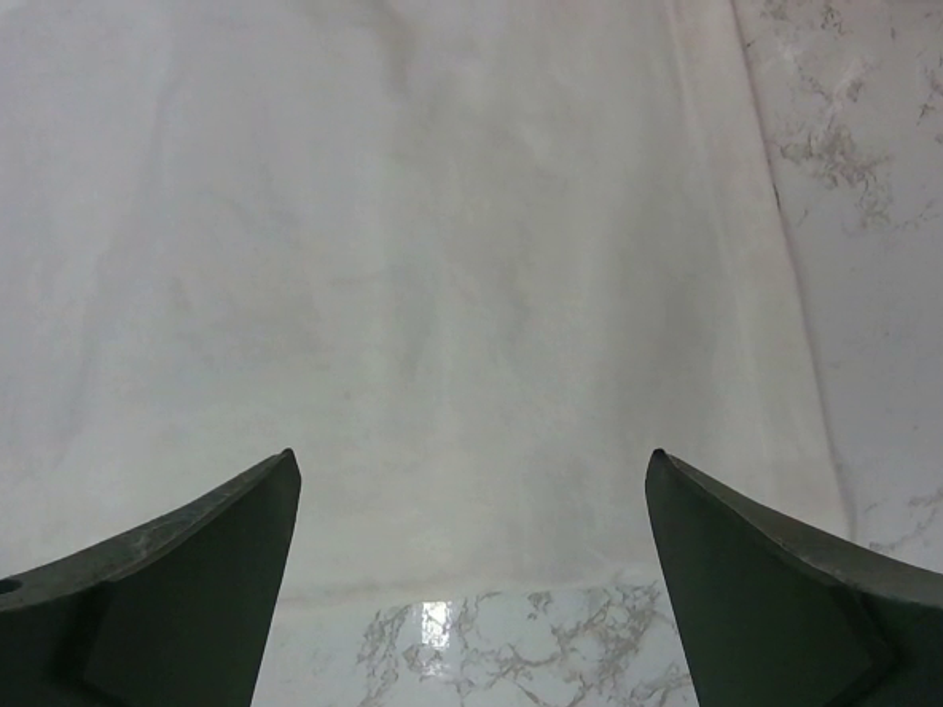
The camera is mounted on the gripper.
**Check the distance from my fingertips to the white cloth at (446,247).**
17.3 cm

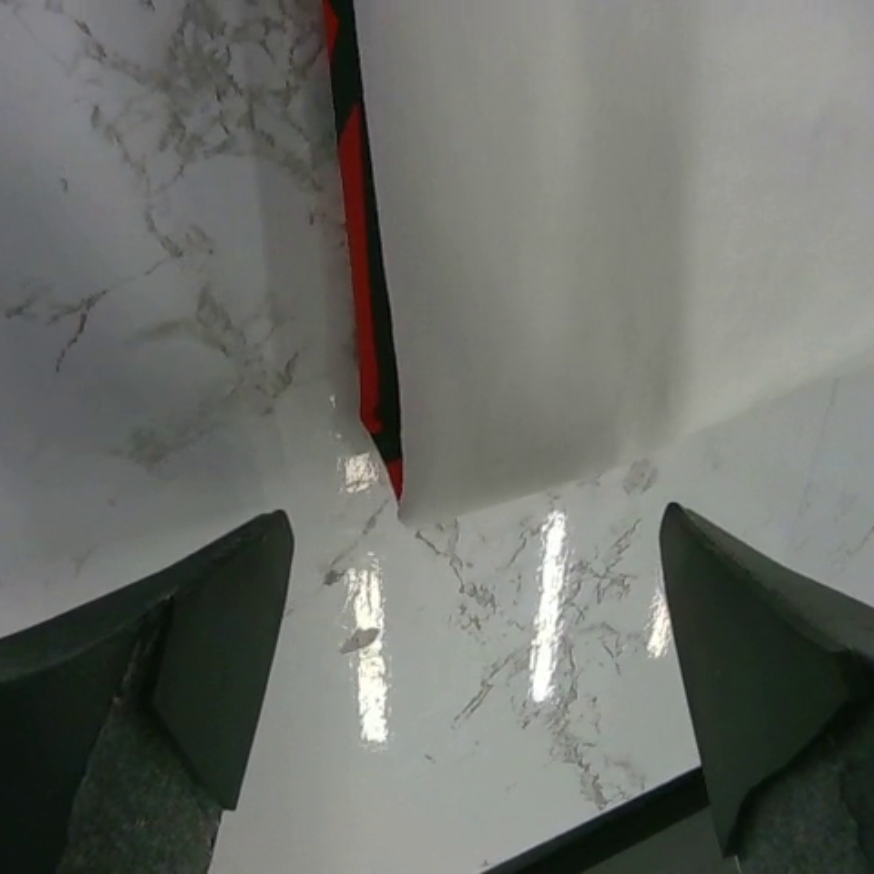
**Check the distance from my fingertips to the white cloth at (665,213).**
7.4 cm

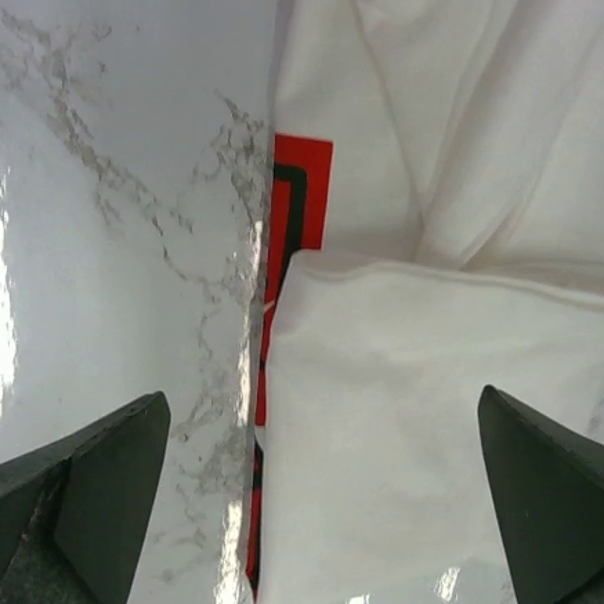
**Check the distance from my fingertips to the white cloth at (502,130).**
15.9 cm

